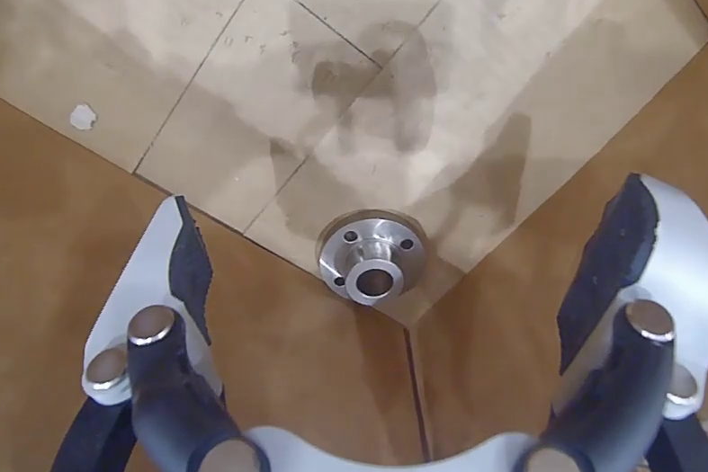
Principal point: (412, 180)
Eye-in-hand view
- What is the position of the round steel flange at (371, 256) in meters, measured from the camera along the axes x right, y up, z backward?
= [-0.012, -0.035, -0.215]
